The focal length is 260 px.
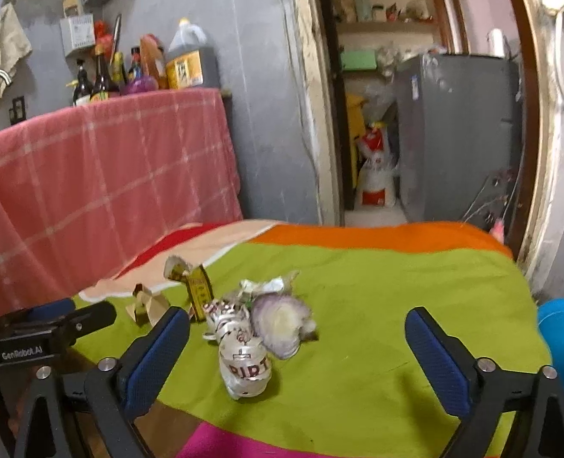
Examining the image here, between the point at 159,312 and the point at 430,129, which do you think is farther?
the point at 430,129

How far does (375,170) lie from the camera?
1486 millimetres

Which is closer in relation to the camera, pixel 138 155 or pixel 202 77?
pixel 138 155

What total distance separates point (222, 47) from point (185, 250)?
59.3cm

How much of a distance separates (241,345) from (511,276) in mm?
246

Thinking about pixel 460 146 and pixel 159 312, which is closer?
pixel 159 312

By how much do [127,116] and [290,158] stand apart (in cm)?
45.1

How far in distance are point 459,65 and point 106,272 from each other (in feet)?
4.015

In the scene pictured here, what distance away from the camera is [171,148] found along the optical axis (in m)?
0.446

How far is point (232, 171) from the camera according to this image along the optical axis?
0.663 m

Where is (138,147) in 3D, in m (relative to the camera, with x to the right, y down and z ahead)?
(-0.235, -0.133, 0.368)

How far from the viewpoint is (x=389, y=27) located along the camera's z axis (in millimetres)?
1346

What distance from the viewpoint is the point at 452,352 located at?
6.7 centimetres

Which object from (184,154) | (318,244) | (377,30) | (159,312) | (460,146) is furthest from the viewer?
(377,30)

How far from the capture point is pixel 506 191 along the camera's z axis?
775 mm

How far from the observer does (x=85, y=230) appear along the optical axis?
28.7cm

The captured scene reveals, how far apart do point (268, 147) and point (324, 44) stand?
346 millimetres

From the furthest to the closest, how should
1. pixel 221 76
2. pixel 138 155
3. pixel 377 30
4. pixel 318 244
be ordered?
pixel 377 30 > pixel 221 76 > pixel 138 155 > pixel 318 244

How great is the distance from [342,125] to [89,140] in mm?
1319

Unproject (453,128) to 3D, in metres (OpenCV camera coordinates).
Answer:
(0.665, -0.399, 0.816)

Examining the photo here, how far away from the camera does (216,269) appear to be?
11.56 inches

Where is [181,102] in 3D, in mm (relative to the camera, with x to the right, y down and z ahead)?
(-204, -254, 457)

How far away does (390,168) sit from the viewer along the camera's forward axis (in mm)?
1476
